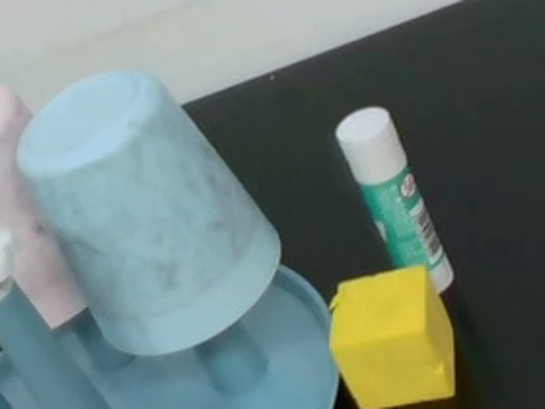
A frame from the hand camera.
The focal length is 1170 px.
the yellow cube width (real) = 3.8 cm.
